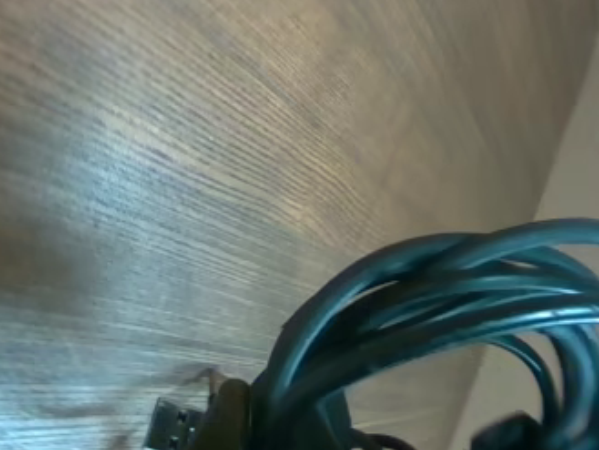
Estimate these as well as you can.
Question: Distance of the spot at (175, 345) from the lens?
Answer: 25.0 centimetres from the camera.

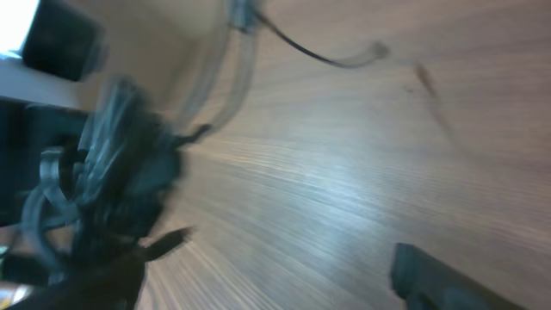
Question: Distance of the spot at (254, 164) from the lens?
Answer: 40.5 centimetres from the camera.

